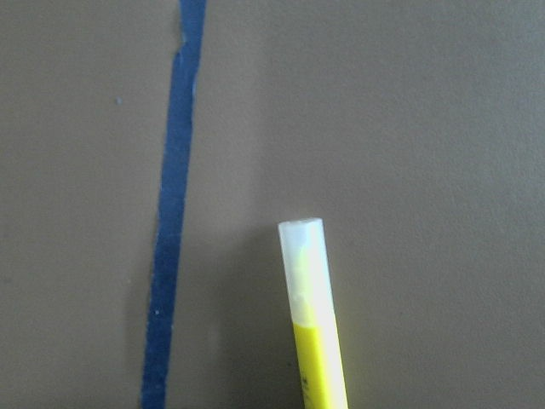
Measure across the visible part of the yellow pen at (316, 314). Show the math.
Real size: about 1.6 cm
Edge pixels: (291, 318), (335, 312)
Size in the image = sqrt((335 - 291)^2 + (318 - 312)^2) = 44 px
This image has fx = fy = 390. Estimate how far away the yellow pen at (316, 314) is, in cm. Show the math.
Depth = focal length * real size / size in the image = 390 * 1.6 / 44 = 14.2 cm
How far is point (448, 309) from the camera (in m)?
0.145
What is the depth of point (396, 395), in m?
0.148
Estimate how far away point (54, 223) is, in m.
0.151
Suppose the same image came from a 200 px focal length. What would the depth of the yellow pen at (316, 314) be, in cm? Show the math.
Depth = focal length * real size / size in the image = 200 * 1.6 / 44 = 7.3 cm
